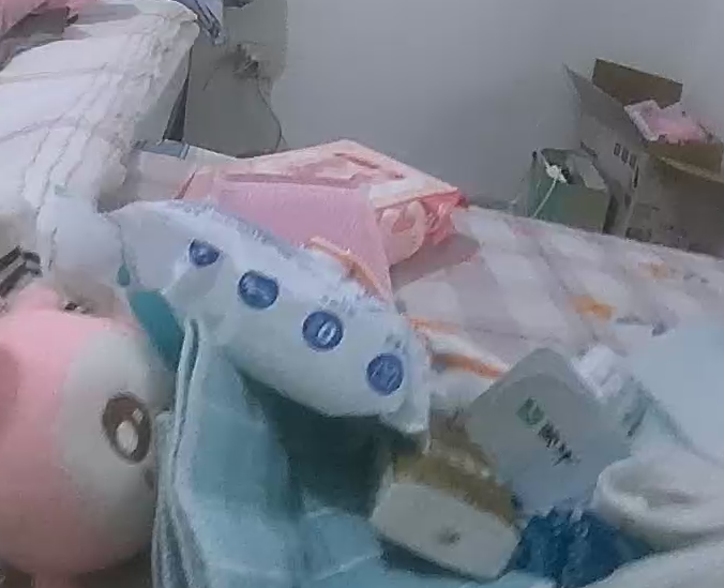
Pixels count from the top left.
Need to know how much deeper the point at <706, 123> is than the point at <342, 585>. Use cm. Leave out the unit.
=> 164.5
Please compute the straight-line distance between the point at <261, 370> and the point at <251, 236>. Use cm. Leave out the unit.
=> 4.8
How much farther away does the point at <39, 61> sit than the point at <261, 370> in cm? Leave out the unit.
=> 50.1
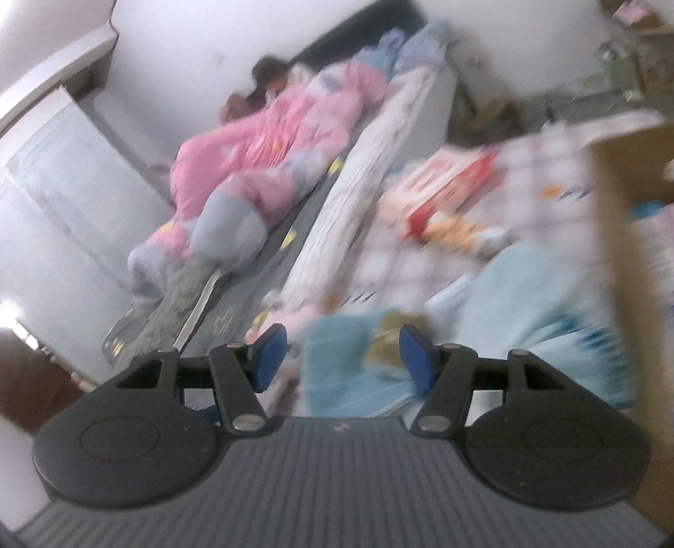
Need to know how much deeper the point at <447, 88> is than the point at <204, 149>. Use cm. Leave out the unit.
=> 22.7
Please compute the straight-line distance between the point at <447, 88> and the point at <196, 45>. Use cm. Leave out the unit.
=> 206.3
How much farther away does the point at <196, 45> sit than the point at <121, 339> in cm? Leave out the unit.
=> 75.8
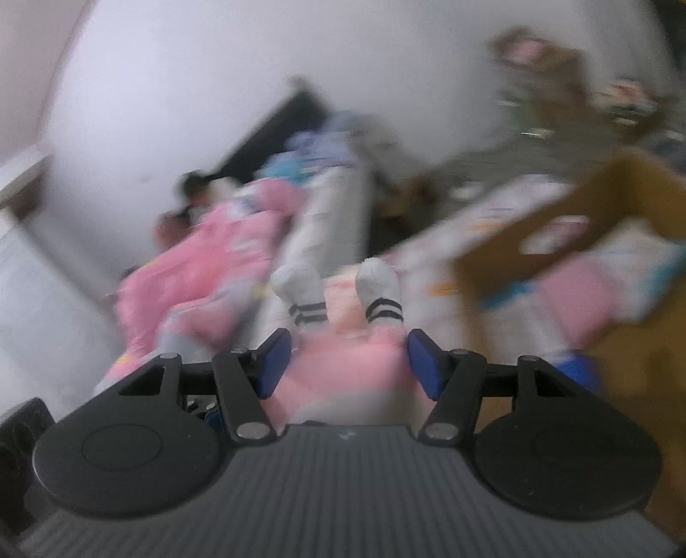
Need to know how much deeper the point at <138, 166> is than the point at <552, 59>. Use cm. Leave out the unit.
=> 106.6
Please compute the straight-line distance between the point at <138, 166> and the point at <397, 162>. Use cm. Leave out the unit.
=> 204.5
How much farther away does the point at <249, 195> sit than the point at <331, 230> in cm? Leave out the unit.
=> 16.6
